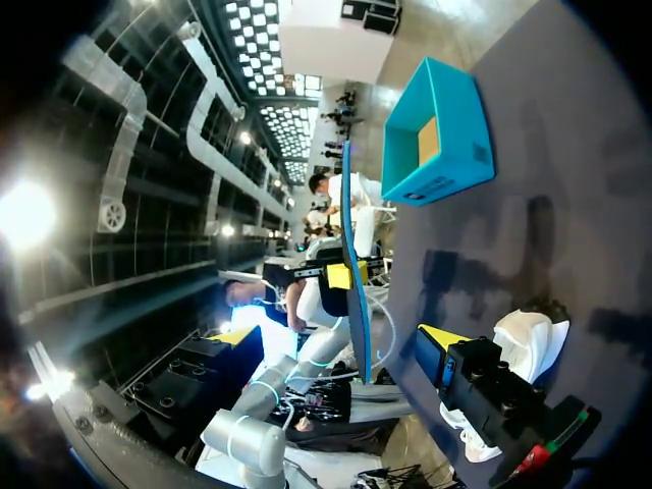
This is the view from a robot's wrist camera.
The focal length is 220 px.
State how much farther from the camera the spot at (160, 303) is than the spot at (370, 243).
Around 1.83 m.
distance from camera to the spot at (321, 265)?
Around 0.32 m.
What's the depth to the spot at (198, 270)?
Around 5.14 m.
